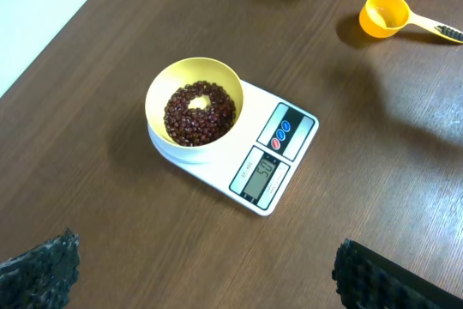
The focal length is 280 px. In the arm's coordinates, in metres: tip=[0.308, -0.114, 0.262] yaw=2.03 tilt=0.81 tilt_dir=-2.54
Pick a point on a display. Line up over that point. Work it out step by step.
Display: pixel (261, 179)
Where the gripper would land: (243, 254)
Error right in the image ≈ 0.027 m
Error up in the image ≈ 0.090 m
Image right, in the arm's axes = (cos(yaw), sin(yaw)) = (cos(2.03), sin(2.03)) = (-0.443, 0.896)
Image up, in the arm's axes = (-sin(yaw), cos(yaw)) = (-0.896, -0.443)
Move = error right × image right + error up × image up = 0.027 × (-0.443, 0.896) + 0.090 × (-0.896, -0.443) = (-0.093, -0.016) m
Target = tip + move = (0.308, -0.114) + (-0.093, -0.016) = (0.215, -0.130) m
Length of the move = √((-0.093)² + (-0.016)²) = 0.094 m
Already lined up (within 0.02 m)? 0.094 ≥ 0.02, so no
